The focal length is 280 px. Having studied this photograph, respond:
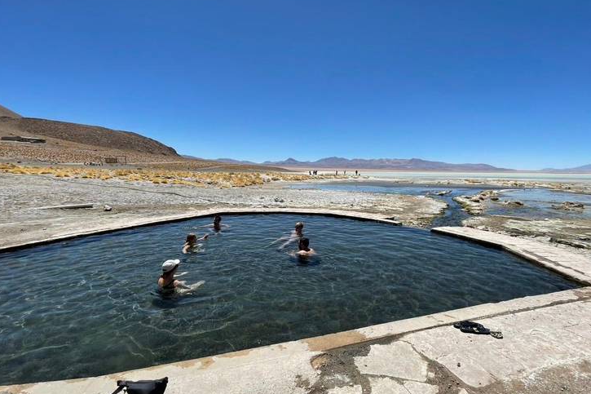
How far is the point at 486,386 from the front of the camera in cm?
305

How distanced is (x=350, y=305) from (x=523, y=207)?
20725 millimetres

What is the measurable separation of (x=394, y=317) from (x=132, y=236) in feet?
30.0

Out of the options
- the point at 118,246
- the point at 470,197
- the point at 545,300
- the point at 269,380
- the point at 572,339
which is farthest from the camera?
the point at 470,197

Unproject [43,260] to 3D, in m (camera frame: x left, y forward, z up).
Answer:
(6.92, 7.58, -1.76)

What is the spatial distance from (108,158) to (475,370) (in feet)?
230

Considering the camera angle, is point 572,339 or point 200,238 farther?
point 200,238

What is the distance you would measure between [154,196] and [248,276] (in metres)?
15.9

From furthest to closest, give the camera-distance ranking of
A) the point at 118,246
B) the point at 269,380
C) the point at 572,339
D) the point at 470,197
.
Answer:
the point at 470,197 → the point at 118,246 → the point at 572,339 → the point at 269,380

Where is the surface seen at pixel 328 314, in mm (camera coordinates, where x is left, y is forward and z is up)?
(-647, 5380, -2297)

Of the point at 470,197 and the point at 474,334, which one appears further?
the point at 470,197

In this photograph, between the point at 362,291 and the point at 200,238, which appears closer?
the point at 362,291

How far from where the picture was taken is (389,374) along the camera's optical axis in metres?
3.19

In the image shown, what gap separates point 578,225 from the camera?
1315cm

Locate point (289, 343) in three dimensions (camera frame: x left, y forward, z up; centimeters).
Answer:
(8, 393, -209)

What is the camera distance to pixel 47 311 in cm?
528

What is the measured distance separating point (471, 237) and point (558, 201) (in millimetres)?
22025

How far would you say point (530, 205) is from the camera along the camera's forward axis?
68.3ft

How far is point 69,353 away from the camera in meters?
4.22

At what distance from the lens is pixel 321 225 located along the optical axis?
12.5 meters

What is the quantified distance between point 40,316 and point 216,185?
26757 millimetres

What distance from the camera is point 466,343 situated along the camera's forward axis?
3.82 meters

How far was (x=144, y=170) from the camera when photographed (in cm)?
4506
